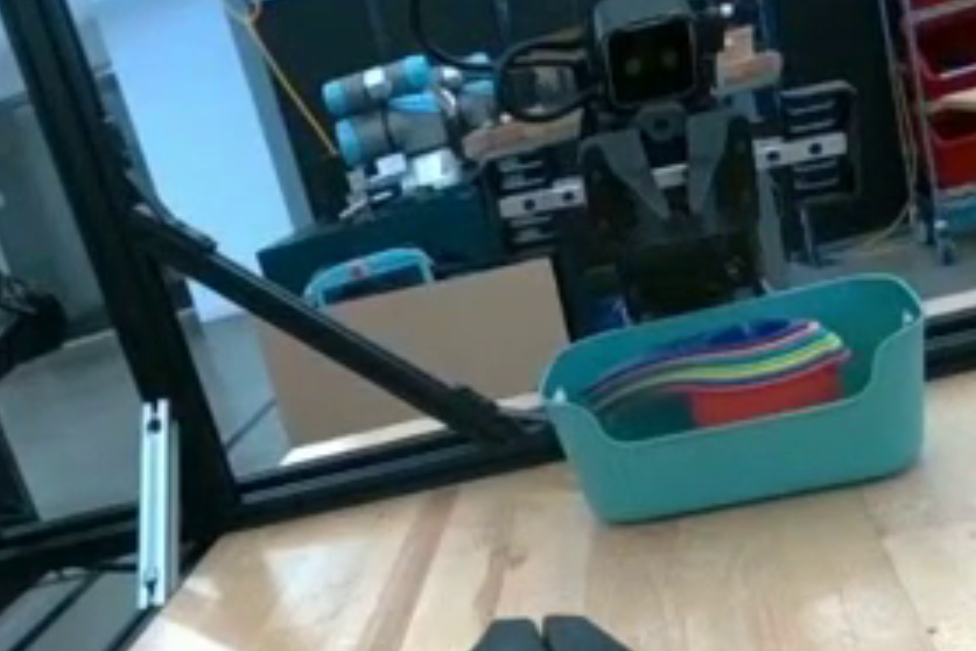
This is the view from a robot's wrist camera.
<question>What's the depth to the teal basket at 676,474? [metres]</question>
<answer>~0.582m</answer>
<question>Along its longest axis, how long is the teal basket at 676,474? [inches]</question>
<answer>~7.0in</answer>
